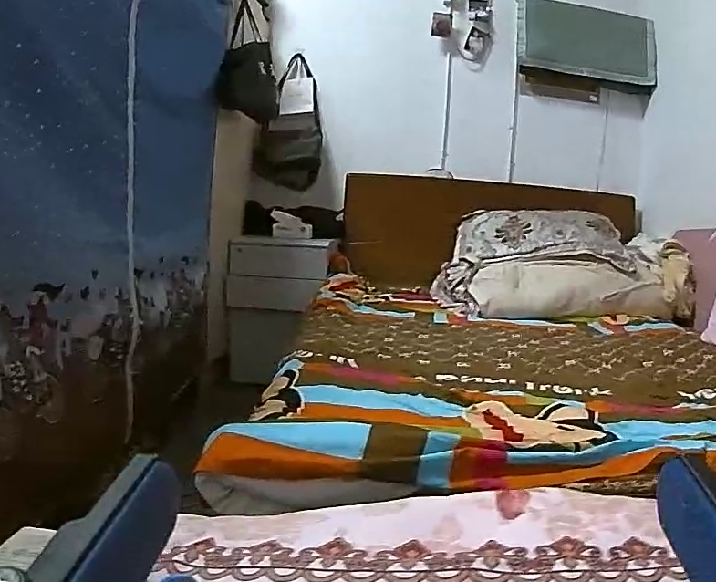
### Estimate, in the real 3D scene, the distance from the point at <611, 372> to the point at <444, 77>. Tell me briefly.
About 1.83 metres apart.

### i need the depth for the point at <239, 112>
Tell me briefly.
2.22 metres from the camera.

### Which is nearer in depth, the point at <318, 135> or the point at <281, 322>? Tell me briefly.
Going with the point at <281, 322>.

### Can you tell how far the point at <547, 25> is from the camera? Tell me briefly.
Approximately 2.46 metres.

